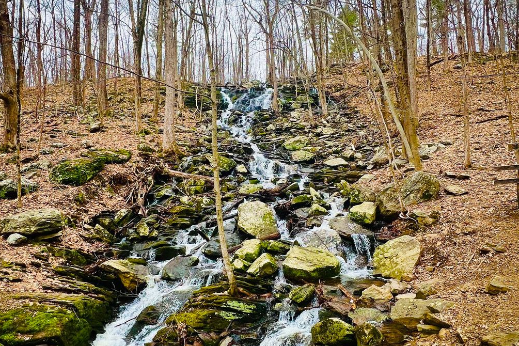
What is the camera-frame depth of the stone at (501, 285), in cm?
374.0
